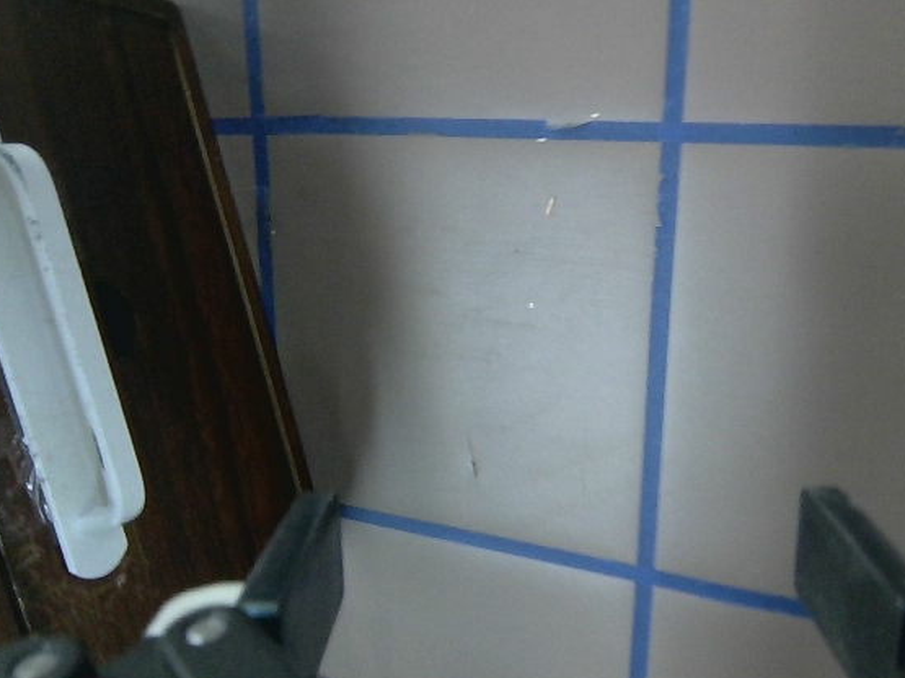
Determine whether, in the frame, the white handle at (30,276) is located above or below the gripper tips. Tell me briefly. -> The white handle at (30,276) appears above the gripper tips in the frame.
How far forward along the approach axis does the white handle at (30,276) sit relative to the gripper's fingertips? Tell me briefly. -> The white handle is 14.8cm ahead.
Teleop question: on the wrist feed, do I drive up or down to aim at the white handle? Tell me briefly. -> The gripper should go up.
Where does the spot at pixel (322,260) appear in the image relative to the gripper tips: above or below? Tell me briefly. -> The spot at pixel (322,260) appears above the gripper tips in the image.
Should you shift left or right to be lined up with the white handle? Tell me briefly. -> That's left.
